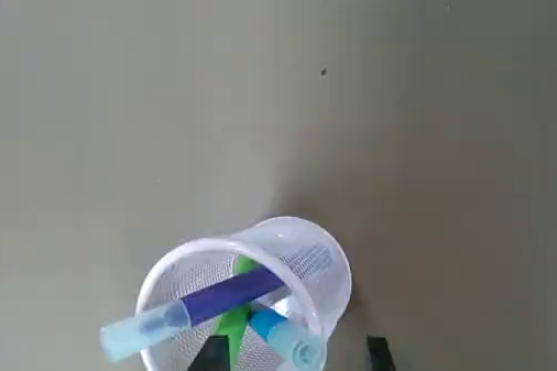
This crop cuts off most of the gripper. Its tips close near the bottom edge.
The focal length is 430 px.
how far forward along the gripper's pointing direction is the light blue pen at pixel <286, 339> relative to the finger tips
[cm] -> 2.4 centimeters
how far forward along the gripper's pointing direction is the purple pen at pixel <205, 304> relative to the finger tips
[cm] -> 4.7 centimeters
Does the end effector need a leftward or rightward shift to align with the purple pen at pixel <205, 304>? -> left
